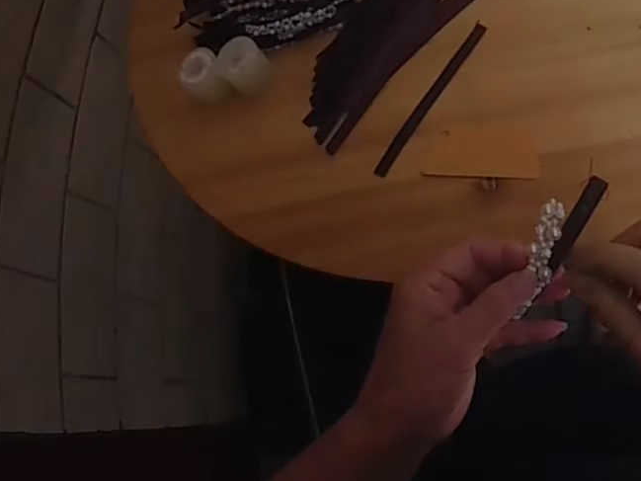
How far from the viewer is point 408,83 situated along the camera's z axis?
0.51m

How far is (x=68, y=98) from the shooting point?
0.68 meters

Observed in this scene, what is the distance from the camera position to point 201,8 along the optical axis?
596 millimetres

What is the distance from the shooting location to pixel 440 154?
1.585ft

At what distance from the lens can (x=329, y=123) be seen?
1.710 ft

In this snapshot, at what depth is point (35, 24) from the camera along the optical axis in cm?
61.9
